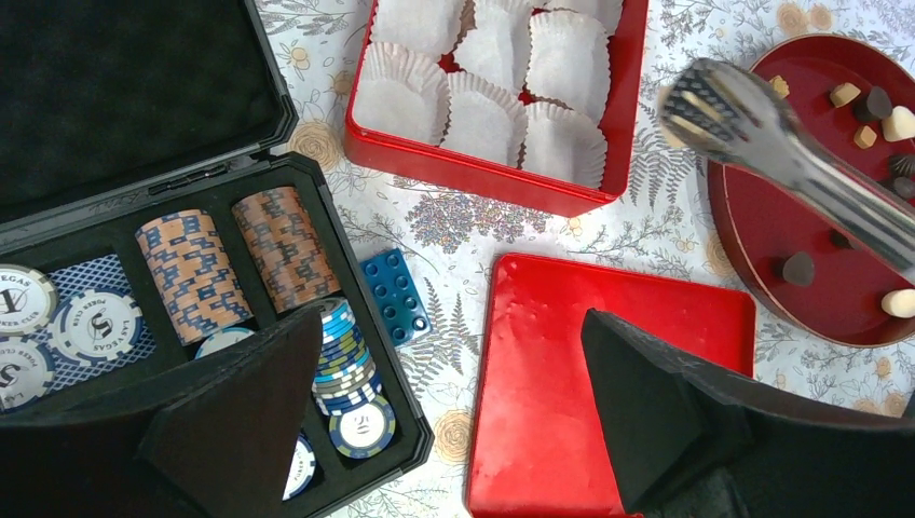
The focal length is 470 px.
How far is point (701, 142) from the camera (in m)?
0.273
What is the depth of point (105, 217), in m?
0.254
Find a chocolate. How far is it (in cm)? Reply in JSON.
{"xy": [799, 269], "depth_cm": 41.4}
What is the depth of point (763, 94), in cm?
23.7
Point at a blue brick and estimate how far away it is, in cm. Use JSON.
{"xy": [395, 297], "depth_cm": 32.3}
